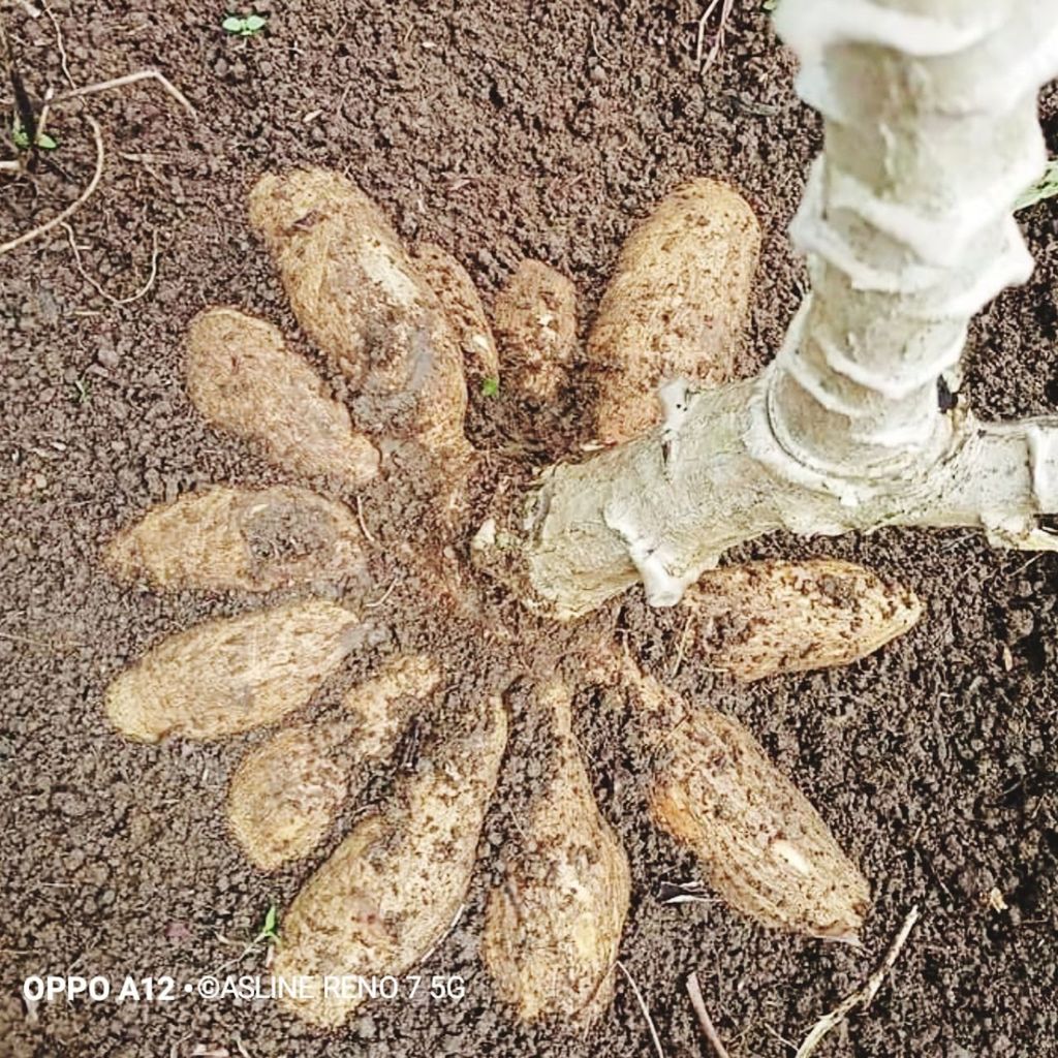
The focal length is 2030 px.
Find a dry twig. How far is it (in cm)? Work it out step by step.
Pixel: (127, 82)
Endpoints: (51, 99), (178, 88)
Apparent span = √((178 - 51)² + (99 - 88)²) = 127 px
Physical span ≈ 7.9 cm
Depth = focal length · physical span / apparent span = 2030 · 7.9 / 127 = 126.3 cm
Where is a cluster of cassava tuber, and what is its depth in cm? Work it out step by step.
Pixel: (371, 716)
Endpoints: (334, 177), (593, 1015)
Apparent span = √((593 - 334)² + (1015 - 177)²) = 877 px
Physical span ≈ 51.1 cm
Depth = focal length · physical span / apparent span = 2030 · 51.1 / 877 = 118.3 cm
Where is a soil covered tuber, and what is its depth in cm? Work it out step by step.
Pixel: (561, 896)
Endpoints: (552, 1014), (567, 690)
Apparent span = √((567 - 552)² + (1014 - 690)²) = 324 px
Physical span ≈ 18.5 cm
Depth = focal length · physical span / apparent span = 2030 · 18.5 / 324 = 115.9 cm
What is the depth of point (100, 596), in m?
1.19
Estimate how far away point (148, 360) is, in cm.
121.8
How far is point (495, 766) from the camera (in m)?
1.17
